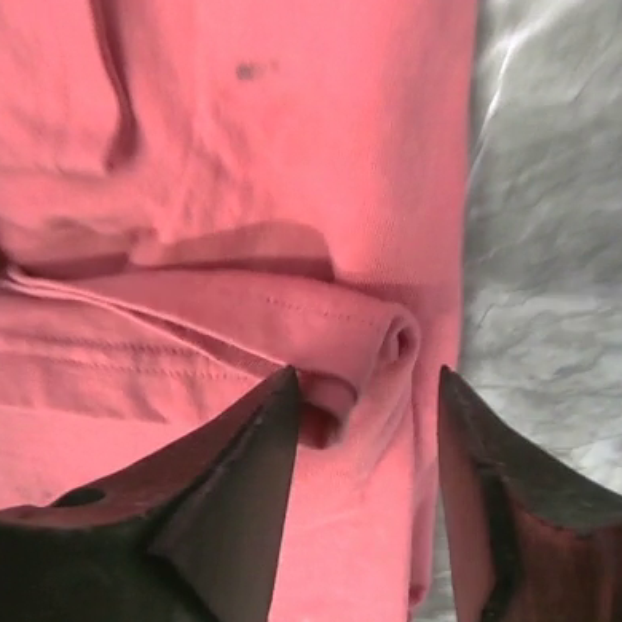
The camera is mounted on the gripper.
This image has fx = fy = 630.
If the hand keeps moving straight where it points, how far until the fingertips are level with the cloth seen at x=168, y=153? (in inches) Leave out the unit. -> 2.0
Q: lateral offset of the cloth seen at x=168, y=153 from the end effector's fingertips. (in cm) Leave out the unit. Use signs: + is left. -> 5.2
